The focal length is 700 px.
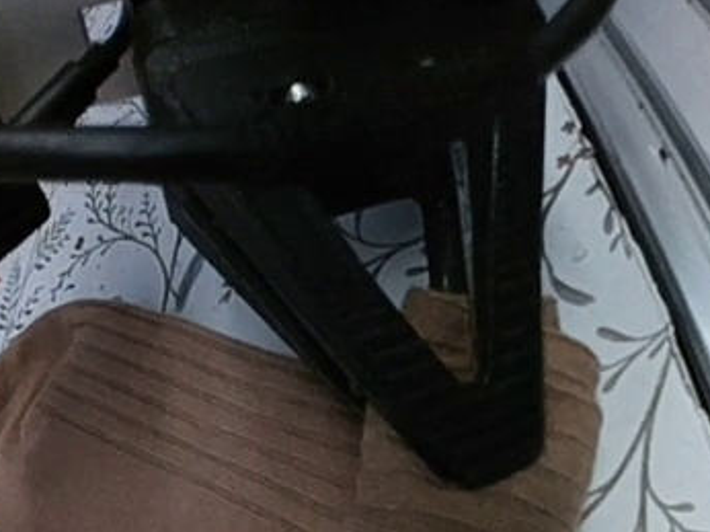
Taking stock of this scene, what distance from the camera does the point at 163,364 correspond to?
0.546 feet

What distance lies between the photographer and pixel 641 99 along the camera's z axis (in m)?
0.16

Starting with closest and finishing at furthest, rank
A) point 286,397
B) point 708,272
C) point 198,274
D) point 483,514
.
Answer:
point 483,514, point 708,272, point 286,397, point 198,274

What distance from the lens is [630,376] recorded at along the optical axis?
0.12 metres

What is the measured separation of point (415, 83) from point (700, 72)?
9.0cm

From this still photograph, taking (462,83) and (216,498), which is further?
(216,498)

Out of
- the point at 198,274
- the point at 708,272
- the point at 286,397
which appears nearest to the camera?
the point at 708,272

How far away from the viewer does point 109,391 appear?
0.17 m

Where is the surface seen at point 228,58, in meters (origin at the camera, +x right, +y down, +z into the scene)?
(-0.019, -0.031, 0.100)

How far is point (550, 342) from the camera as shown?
0.12 m

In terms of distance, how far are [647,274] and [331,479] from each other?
2.99 inches

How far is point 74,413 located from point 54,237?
0.12m

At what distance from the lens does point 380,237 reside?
0.569 feet

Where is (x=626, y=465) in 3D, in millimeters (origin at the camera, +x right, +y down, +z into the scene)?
(48, 35, 114)

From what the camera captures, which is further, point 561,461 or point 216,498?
point 216,498

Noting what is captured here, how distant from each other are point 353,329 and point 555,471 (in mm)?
38

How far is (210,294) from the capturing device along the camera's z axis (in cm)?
19.4

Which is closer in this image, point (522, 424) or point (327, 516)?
point (522, 424)

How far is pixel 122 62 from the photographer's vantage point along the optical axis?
0.420 feet

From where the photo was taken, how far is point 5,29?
10.9 cm

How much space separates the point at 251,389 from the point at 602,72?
0.381 ft

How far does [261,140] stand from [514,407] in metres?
0.05

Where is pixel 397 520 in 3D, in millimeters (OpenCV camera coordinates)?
(6, 38, 98)
